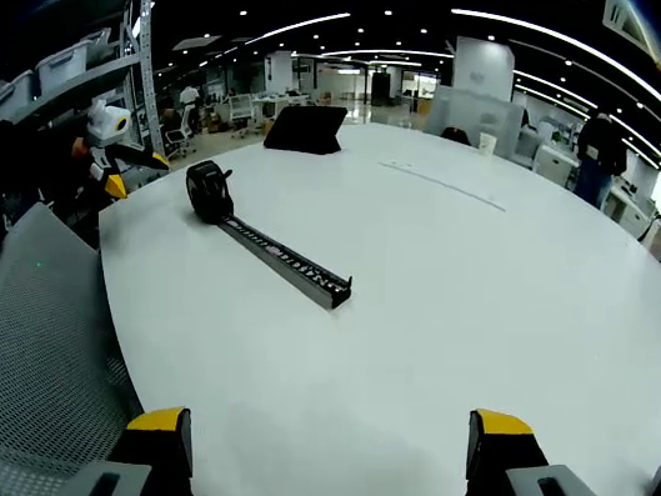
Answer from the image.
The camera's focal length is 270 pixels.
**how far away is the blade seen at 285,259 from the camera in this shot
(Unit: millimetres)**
276

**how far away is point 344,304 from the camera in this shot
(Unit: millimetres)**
232

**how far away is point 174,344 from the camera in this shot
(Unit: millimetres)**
192

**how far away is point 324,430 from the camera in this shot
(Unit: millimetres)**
142

